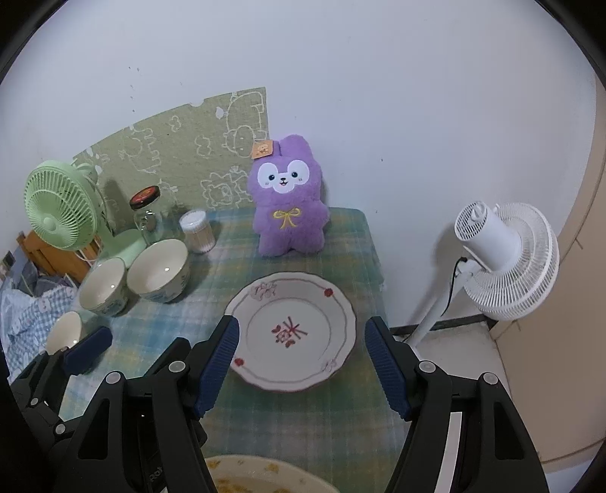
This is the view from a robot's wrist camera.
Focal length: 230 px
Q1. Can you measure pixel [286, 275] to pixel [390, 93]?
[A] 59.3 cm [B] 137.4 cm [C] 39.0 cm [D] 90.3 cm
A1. C

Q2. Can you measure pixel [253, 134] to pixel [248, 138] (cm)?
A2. 1.3 cm.

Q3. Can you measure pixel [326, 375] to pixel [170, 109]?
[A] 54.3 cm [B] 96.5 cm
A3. A

